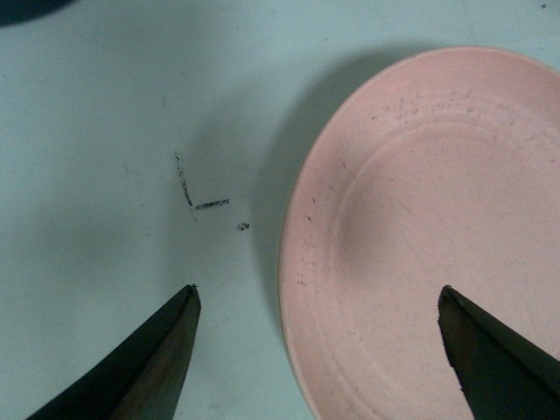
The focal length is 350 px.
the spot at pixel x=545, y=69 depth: 17.8 centimeters.
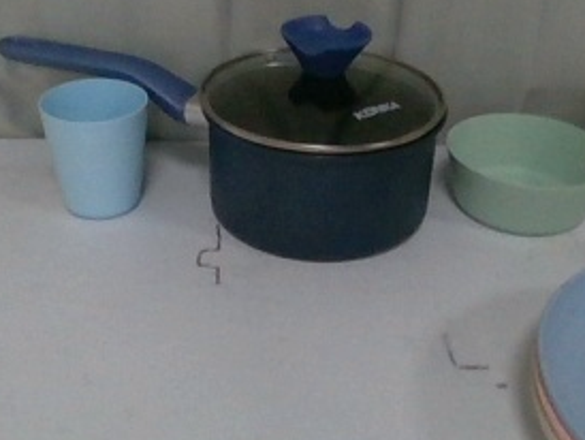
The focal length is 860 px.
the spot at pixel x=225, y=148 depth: 55.9 centimeters.
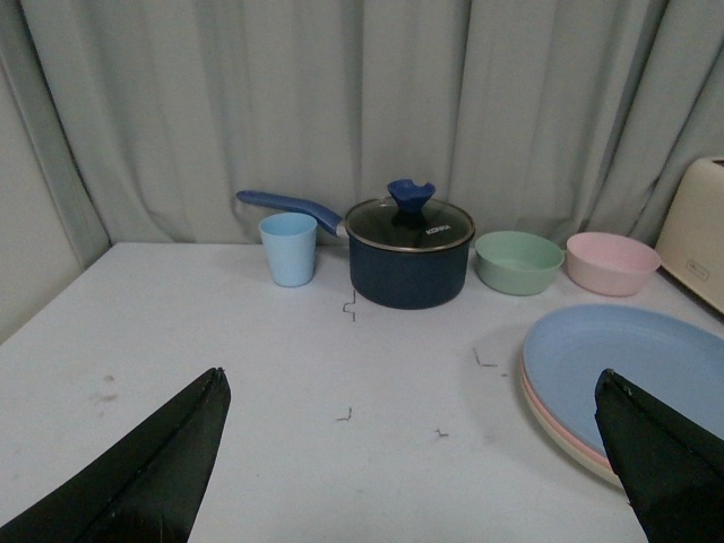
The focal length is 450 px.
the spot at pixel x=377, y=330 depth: 54.1 centimeters.
